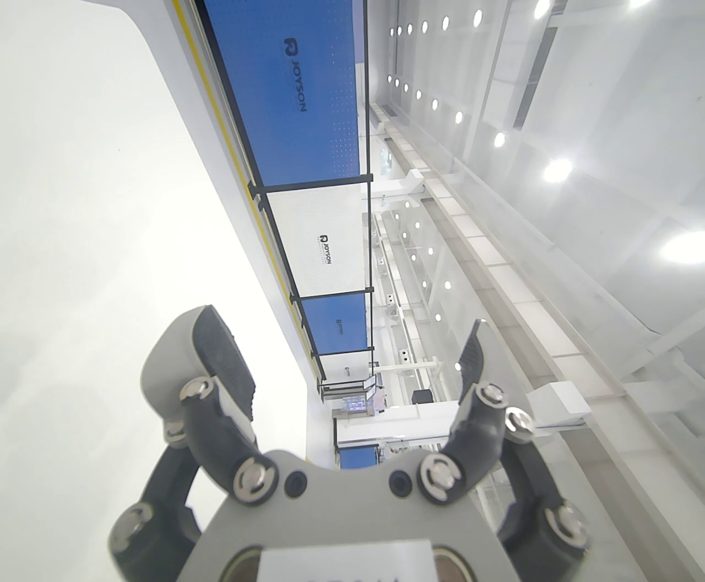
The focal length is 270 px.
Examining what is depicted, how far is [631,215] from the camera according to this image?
303.8cm

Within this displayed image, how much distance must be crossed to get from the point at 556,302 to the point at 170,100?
17.651ft

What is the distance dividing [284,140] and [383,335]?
19.761 ft

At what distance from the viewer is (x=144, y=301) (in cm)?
25.5

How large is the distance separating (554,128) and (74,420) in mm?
5824

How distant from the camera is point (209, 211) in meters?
0.39

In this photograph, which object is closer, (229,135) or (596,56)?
(229,135)

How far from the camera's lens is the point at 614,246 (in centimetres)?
327.3

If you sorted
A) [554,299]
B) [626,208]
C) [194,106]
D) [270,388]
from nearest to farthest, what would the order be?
1. [270,388]
2. [194,106]
3. [626,208]
4. [554,299]

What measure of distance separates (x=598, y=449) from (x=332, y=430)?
4126 millimetres

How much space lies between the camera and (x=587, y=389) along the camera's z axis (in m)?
3.48

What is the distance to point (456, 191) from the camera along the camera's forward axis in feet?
21.38

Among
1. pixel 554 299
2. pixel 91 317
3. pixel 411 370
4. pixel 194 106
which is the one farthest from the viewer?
pixel 411 370

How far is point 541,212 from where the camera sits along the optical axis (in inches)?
169.08

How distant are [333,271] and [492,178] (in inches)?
191.12

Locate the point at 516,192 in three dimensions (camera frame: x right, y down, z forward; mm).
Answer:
(3220, -2210, 4727)

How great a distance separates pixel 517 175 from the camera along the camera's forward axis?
15.333 ft

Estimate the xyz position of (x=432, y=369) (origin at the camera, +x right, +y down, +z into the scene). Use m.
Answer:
(2.270, 1.678, 6.697)

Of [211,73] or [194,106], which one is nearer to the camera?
[194,106]

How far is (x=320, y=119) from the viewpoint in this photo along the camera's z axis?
73.16 inches

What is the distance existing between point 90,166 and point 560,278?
17.675 feet

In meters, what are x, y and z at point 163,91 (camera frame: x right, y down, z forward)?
(-0.237, -0.276, 0.310)

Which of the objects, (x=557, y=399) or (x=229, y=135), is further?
(x=557, y=399)
